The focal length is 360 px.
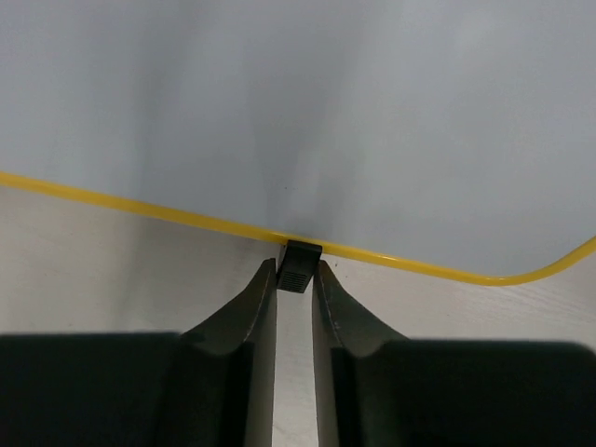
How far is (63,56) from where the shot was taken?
9.5cm

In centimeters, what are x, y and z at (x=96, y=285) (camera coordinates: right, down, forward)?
(-9.1, 2.6, 16.2)

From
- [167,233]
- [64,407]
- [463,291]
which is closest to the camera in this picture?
[64,407]

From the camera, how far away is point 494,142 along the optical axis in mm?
107

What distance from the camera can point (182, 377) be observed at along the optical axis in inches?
1.42

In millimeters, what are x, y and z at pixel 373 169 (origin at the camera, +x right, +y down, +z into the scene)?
(24, -19, 117)

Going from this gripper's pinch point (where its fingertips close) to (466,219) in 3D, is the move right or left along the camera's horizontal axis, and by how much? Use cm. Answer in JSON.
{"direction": "right", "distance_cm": 6.0}

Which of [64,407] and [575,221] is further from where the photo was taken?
[575,221]

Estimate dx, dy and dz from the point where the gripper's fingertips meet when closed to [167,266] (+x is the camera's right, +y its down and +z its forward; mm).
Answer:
(-58, 0, 14)

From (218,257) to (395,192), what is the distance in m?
0.085

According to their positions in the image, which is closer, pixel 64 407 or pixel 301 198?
pixel 64 407

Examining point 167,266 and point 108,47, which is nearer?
point 108,47

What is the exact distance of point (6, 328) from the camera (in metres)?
0.161

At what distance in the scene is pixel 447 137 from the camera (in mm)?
108

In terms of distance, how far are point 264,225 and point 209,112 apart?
0.046 meters

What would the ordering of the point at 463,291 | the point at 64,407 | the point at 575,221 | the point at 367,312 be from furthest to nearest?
1. the point at 463,291
2. the point at 575,221
3. the point at 367,312
4. the point at 64,407

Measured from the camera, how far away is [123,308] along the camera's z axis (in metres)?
0.166

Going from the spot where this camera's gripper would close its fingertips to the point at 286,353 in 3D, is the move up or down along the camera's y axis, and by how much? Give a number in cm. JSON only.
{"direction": "down", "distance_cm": 4.6}

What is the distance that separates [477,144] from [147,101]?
0.097 m

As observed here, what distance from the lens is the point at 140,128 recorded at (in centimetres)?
10.6

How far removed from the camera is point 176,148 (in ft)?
0.364

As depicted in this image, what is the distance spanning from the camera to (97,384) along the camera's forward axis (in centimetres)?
3.1

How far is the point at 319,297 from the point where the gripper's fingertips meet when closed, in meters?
0.046

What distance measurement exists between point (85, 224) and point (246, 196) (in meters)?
0.080

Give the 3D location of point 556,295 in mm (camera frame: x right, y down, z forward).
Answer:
(140, 37, 195)

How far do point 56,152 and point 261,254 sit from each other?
0.289 ft

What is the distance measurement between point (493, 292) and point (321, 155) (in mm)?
134
